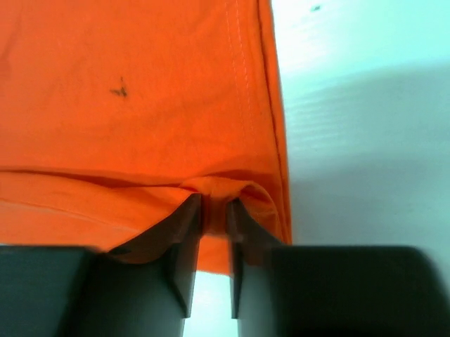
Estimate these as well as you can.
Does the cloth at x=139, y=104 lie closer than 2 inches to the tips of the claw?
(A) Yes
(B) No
B

